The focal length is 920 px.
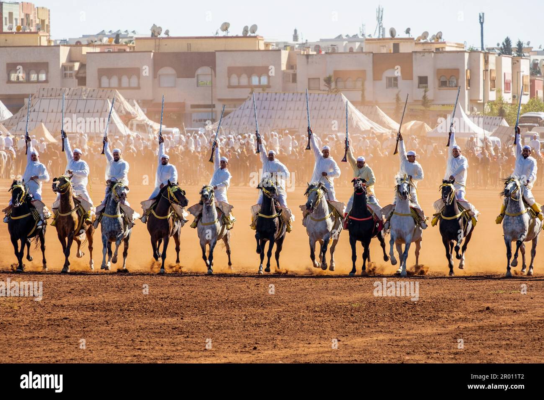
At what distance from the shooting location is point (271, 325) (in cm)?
1414

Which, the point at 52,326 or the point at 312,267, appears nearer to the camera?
the point at 52,326

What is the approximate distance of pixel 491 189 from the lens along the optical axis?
1549 inches

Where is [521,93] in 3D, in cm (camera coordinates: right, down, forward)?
(507, -216, 1862)

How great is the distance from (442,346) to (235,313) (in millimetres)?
3804

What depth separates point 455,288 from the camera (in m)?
17.0

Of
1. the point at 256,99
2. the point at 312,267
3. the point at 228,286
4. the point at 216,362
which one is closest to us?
the point at 216,362

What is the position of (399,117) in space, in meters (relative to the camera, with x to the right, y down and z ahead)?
(10.80, -7.00, 77.69)

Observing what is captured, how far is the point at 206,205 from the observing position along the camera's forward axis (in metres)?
19.1

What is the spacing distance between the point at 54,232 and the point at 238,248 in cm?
573

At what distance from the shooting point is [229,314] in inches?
586

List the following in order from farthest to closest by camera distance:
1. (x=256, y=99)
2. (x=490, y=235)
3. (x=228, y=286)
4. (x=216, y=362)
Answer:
(x=256, y=99)
(x=490, y=235)
(x=228, y=286)
(x=216, y=362)

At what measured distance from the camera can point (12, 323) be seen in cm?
1424

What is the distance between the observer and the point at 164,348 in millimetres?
12500

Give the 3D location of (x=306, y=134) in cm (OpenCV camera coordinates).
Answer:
(186, -356, 4994)

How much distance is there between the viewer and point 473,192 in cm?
3765

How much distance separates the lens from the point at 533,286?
17280 millimetres

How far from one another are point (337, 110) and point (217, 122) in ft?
66.3

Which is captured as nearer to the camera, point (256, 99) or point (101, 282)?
point (101, 282)

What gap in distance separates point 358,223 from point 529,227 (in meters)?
3.53

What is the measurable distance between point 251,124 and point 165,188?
34.3 m
